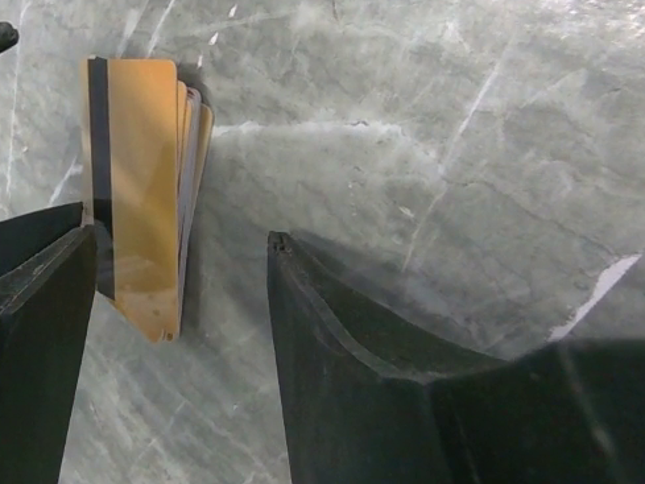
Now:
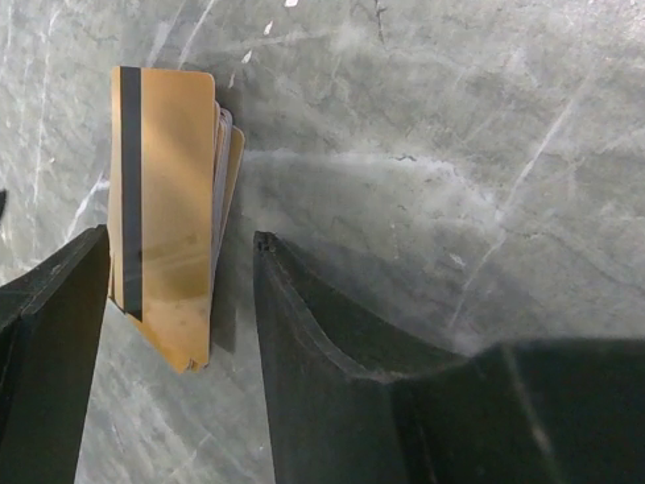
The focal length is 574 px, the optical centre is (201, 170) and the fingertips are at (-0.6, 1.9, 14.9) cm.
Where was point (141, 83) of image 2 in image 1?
[108, 74]
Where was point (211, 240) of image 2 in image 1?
[182, 218]
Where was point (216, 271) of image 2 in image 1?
[188, 245]
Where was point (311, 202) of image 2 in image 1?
[276, 170]
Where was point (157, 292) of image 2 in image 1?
[130, 270]
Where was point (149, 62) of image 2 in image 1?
[120, 49]
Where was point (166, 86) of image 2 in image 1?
[133, 75]
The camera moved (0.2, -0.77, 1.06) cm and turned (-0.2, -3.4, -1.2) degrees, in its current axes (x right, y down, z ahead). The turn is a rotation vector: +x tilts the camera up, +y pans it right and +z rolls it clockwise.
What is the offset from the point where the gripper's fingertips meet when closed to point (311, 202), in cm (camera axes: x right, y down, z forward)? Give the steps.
In image 1: (276, 170)
Lens distortion: small
Without the rotation = (276, 170) rotated by (0.2, 3.4, 1.2) degrees = (311, 170)
Shift in y = 170 - 202 = -32 px
Pixels from centre = 170 - 170 = 0 px
Depth = (focal length * move down - pixels from centre * move ahead) / shift = (574 * (-0.77) - 0 * 1.06) / (-32) = (-441.98 - 0) / (-32) = -441.98 / (-32) = 13.8 cm
Right of the camera = (x - centre x) * depth / focal length = (311 - 201) * 13.8 / 574 = 2.6 cm
Down from the camera = (y - centre y) * depth / focal length = (202 - 170) * 13.8 / 574 = 0.8 cm
Offset = (right, down, depth) - fingertips = (2.6, 0.8, 13.8) - (-0.6, 1.9, 14.9) = (3.2, -1.1, -1.1) cm
Would the fingertips close on that exact spot? maybe
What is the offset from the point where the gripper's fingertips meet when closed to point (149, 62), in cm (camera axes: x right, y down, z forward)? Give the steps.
In image 1: (120, 49)
Lens distortion: small
Without the rotation = (120, 49) rotated by (0.2, 3.4, 1.2) degrees = (157, 46)
Shift in y = 46 - 62 = -16 px
Pixels from centre = 46 - 170 = -124 px
Depth = (focal length * move down - pixels from centre * move ahead) / shift = (574 * (-0.77) - (-124) * 1.06) / (-16) = (-441.98 - (-131.44)) / (-16) = -310.54 / (-16) = 19.4 cm
Right of the camera = (x - centre x) * depth / focal length = (149 - 201) * 19.4 / 574 = -1.8 cm
Down from the camera = (y - centre y) * depth / focal length = (62 - 170) * 19.4 / 574 = -3.7 cm
Offset = (right, down, depth) - fingertips = (-1.8, -3.7, 19.4) - (-0.6, 1.9, 14.9) = (-1.2, -5.6, 4.5) cm
Would the fingertips close on that exact spot? no
